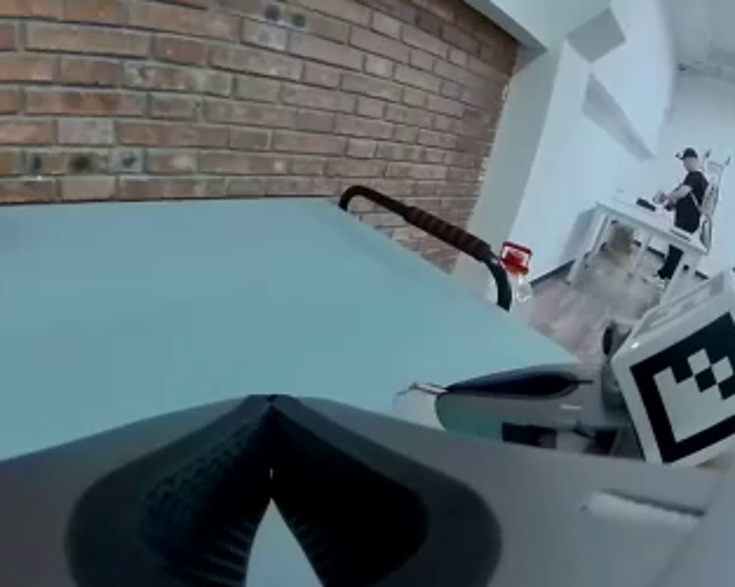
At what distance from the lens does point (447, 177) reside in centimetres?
132.6

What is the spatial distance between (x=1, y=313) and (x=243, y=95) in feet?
2.037

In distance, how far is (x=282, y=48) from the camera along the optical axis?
0.645 m

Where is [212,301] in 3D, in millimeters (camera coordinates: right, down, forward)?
(-201, 16, 437)

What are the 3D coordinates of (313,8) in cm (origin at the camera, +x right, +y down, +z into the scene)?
(-8.7, -64.0, 63.6)

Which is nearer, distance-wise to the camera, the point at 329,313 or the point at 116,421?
the point at 116,421

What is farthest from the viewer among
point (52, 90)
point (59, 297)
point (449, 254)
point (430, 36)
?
point (449, 254)

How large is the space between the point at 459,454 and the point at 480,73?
1.419 meters

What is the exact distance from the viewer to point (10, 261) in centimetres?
33.0

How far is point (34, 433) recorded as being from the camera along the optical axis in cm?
20.8

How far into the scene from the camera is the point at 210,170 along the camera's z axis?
0.686 m

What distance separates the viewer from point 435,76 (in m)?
1.015

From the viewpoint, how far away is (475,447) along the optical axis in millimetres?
85

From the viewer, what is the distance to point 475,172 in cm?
145.9

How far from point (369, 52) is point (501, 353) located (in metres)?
0.776

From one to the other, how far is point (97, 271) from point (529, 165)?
4.977 ft

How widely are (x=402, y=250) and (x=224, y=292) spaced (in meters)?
0.417

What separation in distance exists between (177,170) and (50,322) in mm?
456

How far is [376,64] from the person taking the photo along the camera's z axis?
841 millimetres

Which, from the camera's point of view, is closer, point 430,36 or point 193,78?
point 193,78

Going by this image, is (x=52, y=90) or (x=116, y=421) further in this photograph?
(x=52, y=90)

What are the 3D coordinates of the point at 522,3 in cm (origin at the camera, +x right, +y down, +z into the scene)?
(57.3, -89.7, 93.1)

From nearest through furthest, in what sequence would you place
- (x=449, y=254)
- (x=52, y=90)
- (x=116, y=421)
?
(x=116, y=421), (x=52, y=90), (x=449, y=254)
